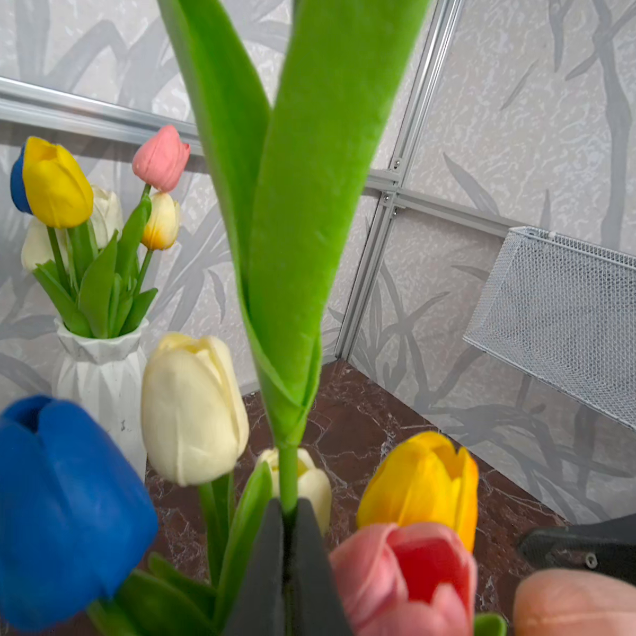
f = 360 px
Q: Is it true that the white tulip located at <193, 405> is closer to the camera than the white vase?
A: yes
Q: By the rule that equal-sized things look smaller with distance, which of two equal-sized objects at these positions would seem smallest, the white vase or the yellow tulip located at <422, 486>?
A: the white vase
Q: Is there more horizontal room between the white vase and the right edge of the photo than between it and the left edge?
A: yes
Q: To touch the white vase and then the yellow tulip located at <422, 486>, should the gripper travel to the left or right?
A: right
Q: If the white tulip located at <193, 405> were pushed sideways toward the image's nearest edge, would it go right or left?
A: left
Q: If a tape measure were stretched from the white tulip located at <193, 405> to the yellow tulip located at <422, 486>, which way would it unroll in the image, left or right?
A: right
